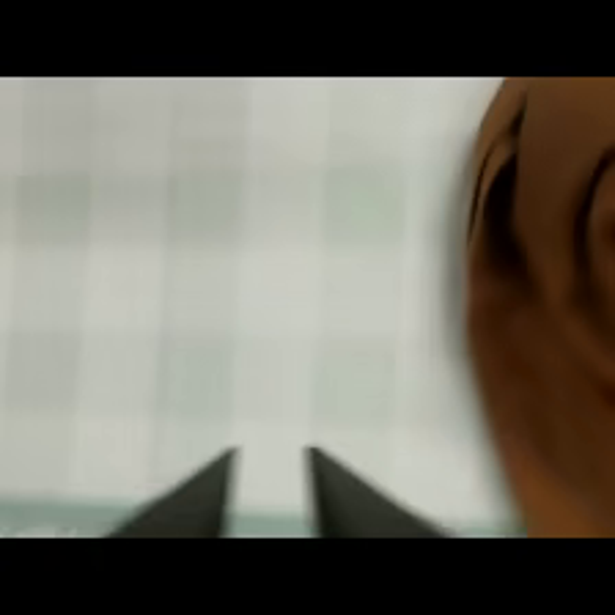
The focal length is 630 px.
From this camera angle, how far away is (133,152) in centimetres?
32.6

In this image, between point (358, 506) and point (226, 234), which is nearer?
point (358, 506)

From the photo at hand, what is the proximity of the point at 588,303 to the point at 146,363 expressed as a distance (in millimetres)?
215

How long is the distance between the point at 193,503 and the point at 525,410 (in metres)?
0.20

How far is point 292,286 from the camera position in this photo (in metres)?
0.32

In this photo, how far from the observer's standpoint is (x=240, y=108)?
1.046 ft

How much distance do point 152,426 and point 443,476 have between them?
145mm

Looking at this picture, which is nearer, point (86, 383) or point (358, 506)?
point (358, 506)

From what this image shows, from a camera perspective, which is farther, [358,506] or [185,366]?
[185,366]

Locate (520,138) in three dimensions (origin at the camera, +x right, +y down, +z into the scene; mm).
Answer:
(120, -96, 299)

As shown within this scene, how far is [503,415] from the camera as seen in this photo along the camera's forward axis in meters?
0.30

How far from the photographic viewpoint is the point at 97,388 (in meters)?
0.32

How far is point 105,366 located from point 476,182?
0.20 metres

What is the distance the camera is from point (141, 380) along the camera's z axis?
0.32 meters

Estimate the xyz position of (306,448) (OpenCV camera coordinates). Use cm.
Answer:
(1.9, 5.2, 30.8)

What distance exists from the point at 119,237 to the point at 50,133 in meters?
0.07

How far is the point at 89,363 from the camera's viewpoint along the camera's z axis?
323mm

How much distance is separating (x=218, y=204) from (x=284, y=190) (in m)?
0.03

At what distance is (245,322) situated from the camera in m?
0.32

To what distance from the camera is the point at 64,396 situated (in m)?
0.32

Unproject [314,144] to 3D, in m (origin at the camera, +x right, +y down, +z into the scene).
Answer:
(0.024, -0.099, 0.315)
